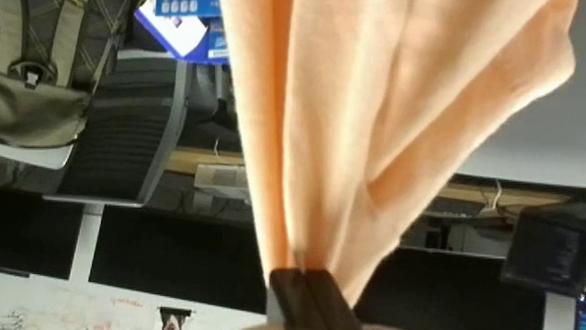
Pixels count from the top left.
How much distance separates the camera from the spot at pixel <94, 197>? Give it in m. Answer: 2.154
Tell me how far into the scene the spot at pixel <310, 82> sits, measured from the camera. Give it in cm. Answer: 16.3
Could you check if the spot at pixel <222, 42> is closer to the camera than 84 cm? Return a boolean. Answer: false
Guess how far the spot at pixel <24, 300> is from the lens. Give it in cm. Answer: 300.7
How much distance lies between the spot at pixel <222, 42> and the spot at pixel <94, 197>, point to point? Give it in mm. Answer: 1231
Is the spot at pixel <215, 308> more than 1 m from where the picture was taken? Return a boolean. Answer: true
